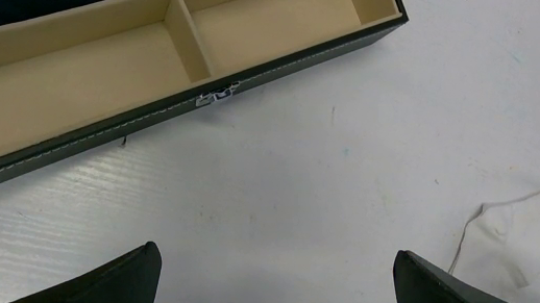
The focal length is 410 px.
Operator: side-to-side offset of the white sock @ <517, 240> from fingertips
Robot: It comes to 24.6 cm right.
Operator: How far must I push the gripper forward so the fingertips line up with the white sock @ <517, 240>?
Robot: Around 17.4 cm forward.
